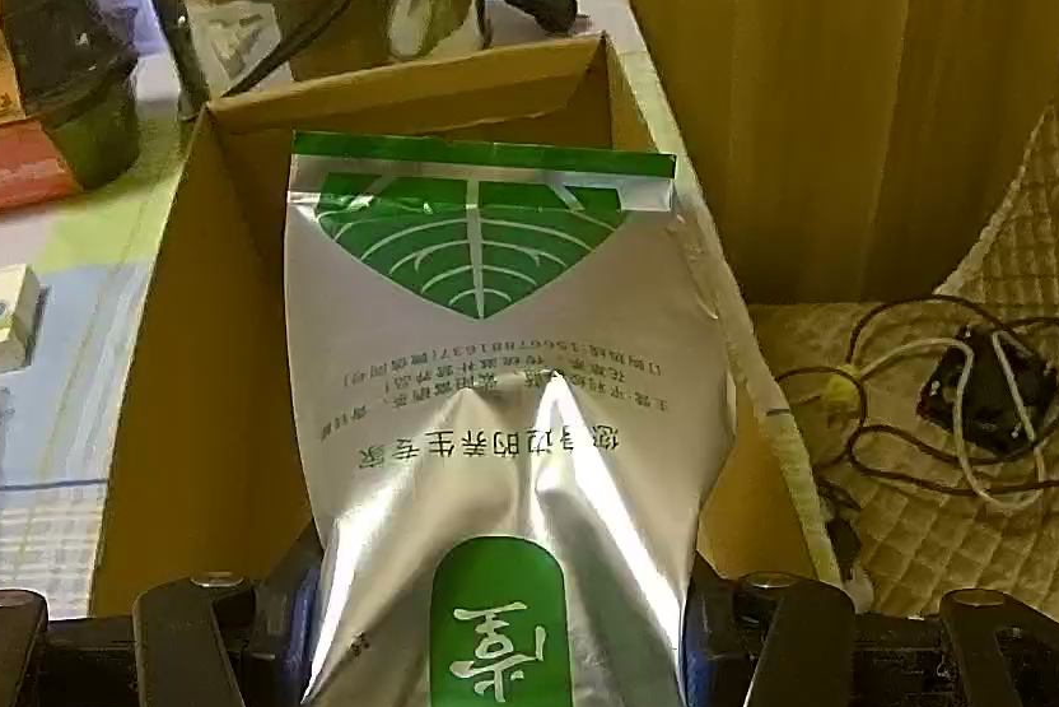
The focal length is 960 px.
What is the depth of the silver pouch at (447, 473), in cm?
11.9
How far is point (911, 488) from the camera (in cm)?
75.7
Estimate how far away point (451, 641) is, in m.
0.102
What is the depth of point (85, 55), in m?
0.575
